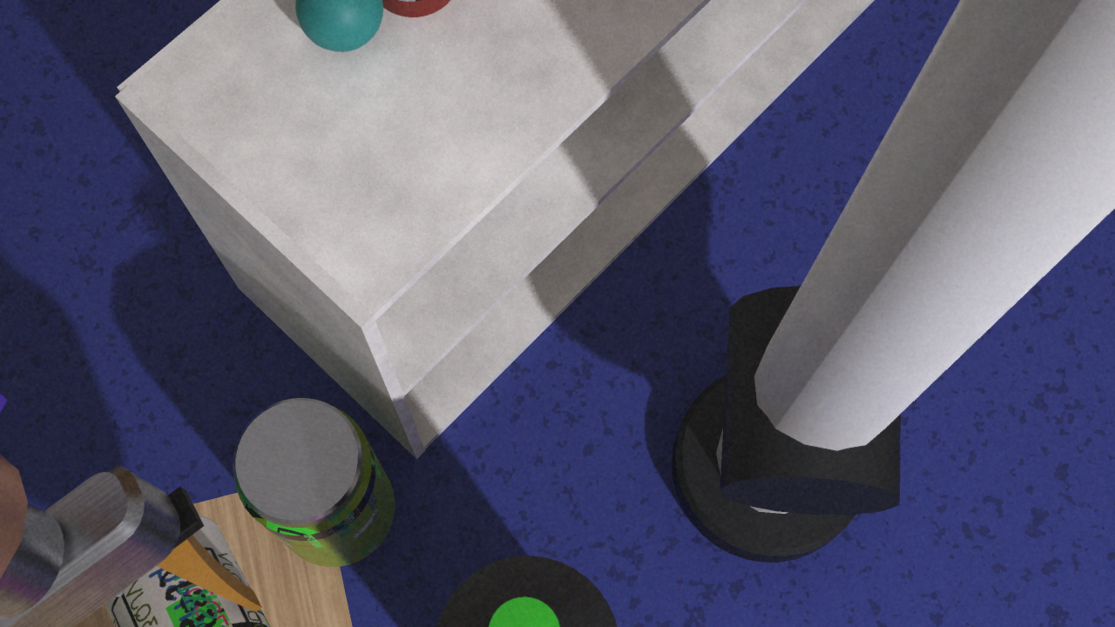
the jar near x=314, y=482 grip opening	7.5cm
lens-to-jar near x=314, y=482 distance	73.2cm
